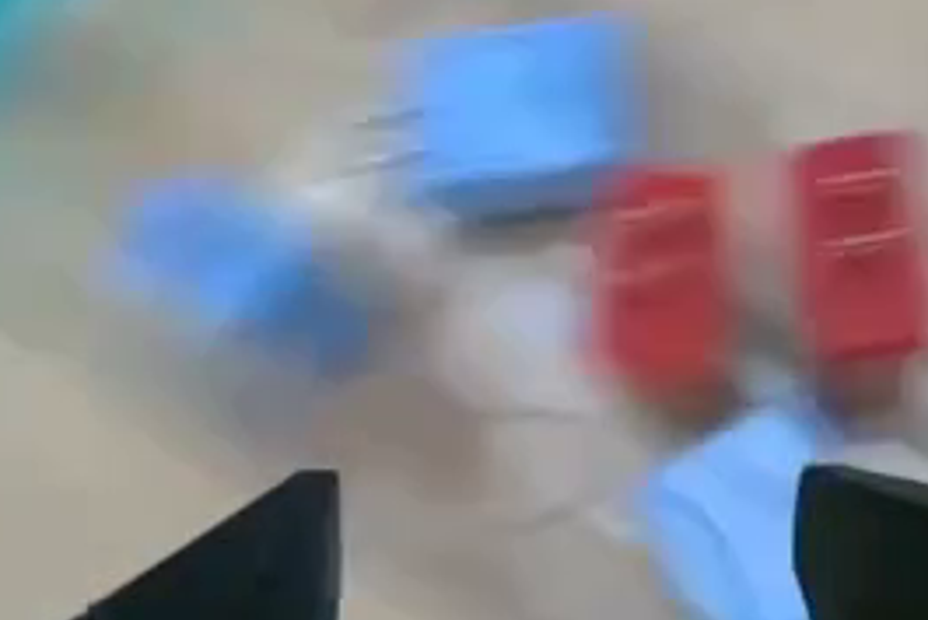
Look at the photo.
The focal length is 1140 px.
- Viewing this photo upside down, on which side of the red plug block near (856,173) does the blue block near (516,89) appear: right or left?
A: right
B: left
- A: right
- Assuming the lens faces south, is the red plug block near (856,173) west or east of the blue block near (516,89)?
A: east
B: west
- B: west
